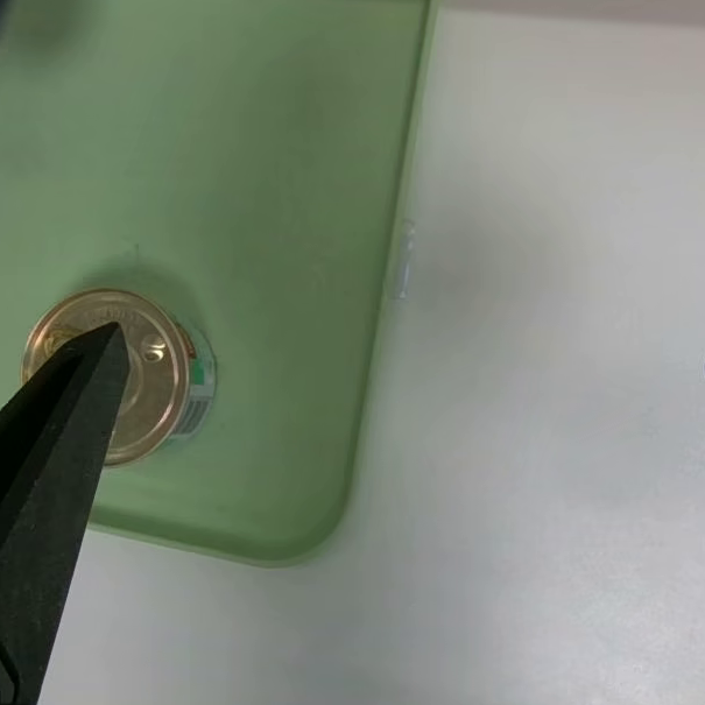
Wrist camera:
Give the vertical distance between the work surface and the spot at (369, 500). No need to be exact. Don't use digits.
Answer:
Zero centimetres.
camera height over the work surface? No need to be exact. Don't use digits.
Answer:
Twenty-nine centimetres.
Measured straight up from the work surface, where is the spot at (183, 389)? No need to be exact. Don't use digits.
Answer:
Four centimetres.
